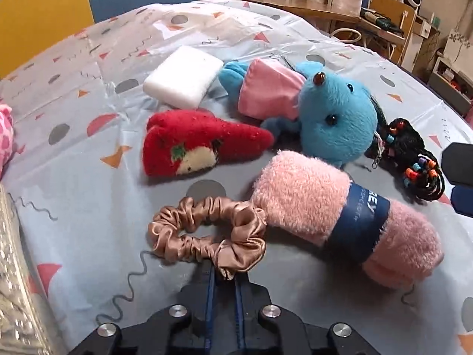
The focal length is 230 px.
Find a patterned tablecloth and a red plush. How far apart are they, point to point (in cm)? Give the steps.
Patterned tablecloth: at (75, 207), depth ≈ 15.0 cm
Red plush: at (194, 147), depth ≈ 14.5 cm
Offset across the image ≈ 10.3 cm
Depth offset = 15.0 − 14.5 = 0.5 cm
Distance = √(offset across the image² + depth offset²) = √(10.3² + 0.5²) = 10.3 cm
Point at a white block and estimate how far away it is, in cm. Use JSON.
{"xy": [183, 76], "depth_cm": 19.6}
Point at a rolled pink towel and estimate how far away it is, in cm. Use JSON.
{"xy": [336, 214], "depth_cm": 10.4}
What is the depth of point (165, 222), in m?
0.127
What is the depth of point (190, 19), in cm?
30.3
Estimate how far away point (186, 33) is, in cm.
29.1
